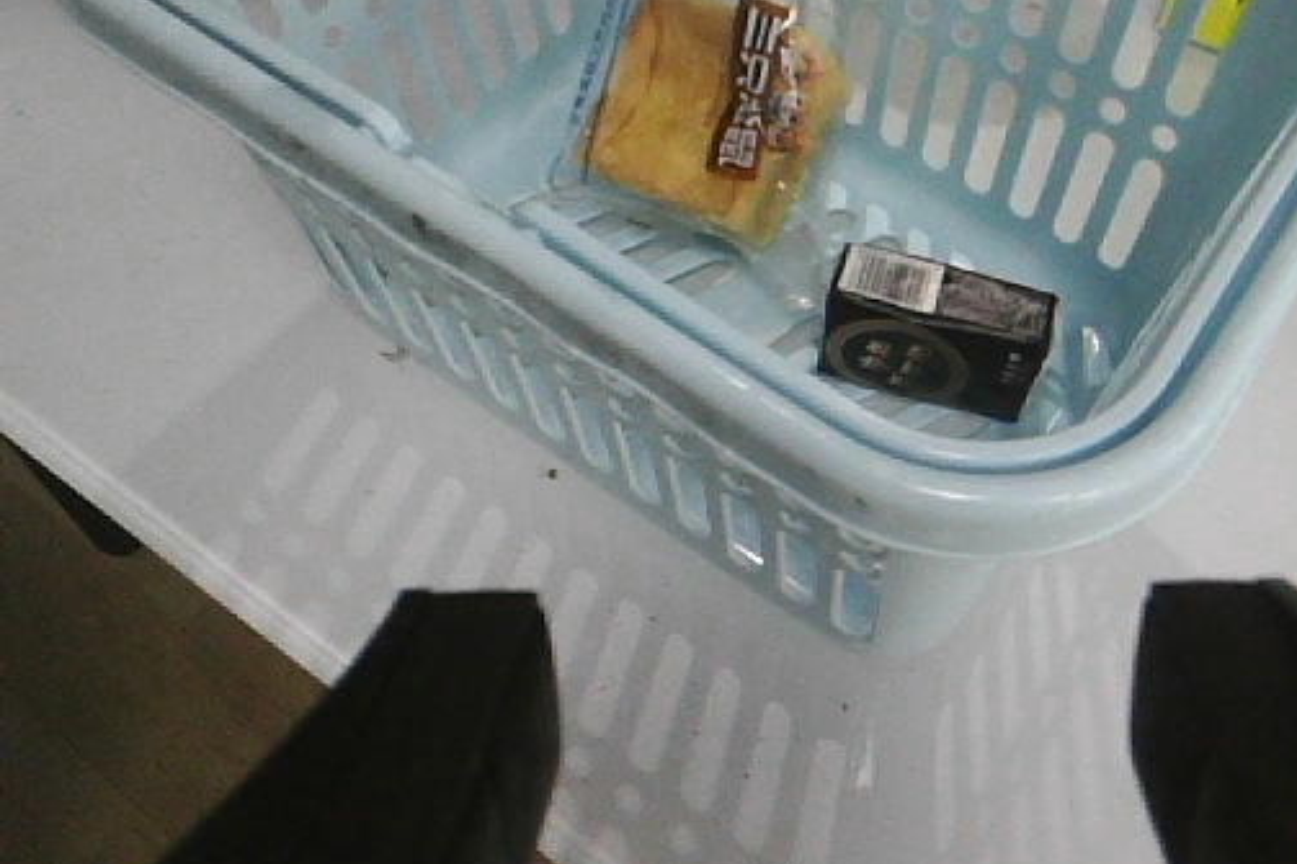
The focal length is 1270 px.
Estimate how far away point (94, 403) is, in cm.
43.6
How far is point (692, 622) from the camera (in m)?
0.407
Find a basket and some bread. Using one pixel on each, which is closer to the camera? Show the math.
Basket: pixel (1143, 29), depth ≈ 38.7 cm
Bread: pixel (666, 101), depth ≈ 44.7 cm
Compare the depths: 38.7 < 44.7
Closer to the camera: basket
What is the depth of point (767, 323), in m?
0.465
